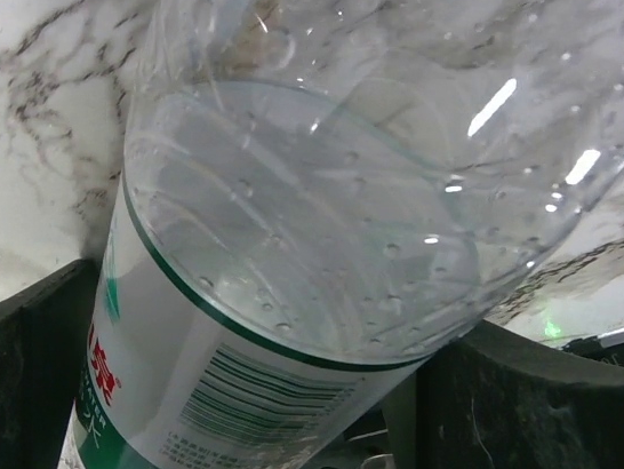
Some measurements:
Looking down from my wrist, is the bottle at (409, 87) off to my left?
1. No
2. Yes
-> 1. No
